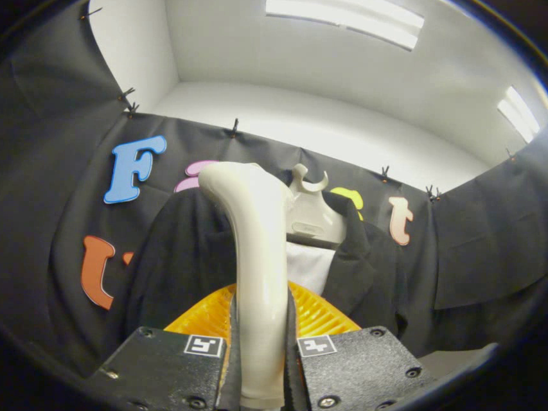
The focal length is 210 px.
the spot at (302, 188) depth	32 centimetres
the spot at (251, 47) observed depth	125 centimetres
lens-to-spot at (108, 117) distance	60 centimetres
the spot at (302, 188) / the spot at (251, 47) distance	180 centimetres
